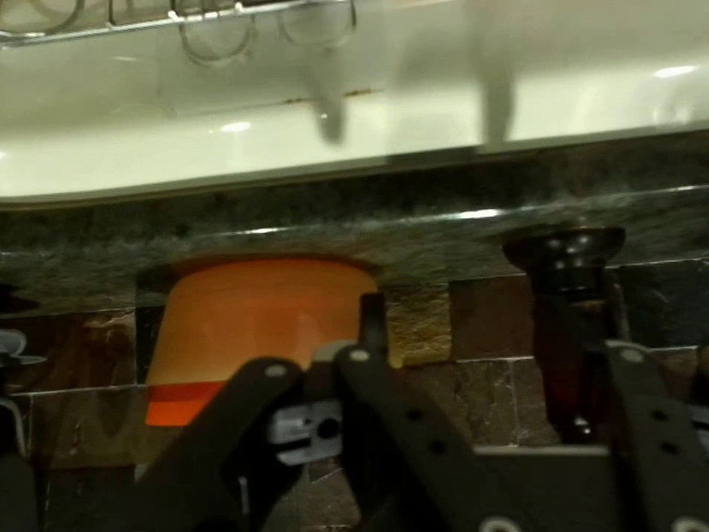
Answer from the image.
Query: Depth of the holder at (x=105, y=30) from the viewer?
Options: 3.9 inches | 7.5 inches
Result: 7.5 inches
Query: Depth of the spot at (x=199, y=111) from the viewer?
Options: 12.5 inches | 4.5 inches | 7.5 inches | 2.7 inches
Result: 7.5 inches
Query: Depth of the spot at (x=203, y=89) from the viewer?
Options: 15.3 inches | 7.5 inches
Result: 7.5 inches
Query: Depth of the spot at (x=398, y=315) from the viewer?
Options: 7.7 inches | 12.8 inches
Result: 12.8 inches
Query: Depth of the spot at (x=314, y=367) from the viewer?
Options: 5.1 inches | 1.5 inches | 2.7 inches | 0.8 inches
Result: 5.1 inches
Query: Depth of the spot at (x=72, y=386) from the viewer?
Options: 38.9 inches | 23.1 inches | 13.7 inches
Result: 13.7 inches
